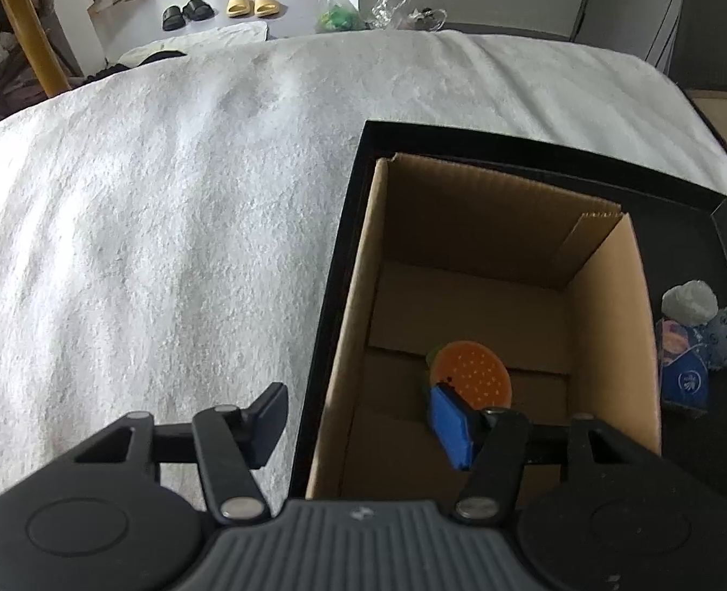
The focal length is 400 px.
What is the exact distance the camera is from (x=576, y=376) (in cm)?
23.1

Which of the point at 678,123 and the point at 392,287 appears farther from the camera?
the point at 678,123

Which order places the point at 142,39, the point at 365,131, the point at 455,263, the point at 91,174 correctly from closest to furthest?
the point at 455,263 → the point at 365,131 → the point at 91,174 → the point at 142,39

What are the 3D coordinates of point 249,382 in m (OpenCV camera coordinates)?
(-0.074, 0.057, 0.249)

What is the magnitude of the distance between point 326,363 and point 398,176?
0.116 m

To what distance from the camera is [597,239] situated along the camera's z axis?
0.219 m

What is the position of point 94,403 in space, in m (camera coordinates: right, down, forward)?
(-0.199, 0.080, 0.241)

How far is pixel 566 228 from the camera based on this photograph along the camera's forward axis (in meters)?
0.222

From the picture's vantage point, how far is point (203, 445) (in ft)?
0.260

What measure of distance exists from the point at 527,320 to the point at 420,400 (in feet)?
0.303

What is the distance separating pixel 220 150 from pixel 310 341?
23.3cm

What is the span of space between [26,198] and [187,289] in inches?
12.48

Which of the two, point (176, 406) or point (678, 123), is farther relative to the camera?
point (678, 123)

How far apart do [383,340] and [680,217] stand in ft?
1.124

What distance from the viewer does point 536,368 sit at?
0.240m

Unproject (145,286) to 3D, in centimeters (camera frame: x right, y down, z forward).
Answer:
(-17.5, -0.7, 28.8)

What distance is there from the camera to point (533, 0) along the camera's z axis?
112.6 cm

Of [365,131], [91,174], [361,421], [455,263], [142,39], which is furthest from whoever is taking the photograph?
[142,39]

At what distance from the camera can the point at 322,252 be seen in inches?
11.79

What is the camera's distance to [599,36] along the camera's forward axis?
111.2cm

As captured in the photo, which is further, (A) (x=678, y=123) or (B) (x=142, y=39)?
(B) (x=142, y=39)

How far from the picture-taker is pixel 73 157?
382 millimetres

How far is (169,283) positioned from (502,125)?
35.5cm
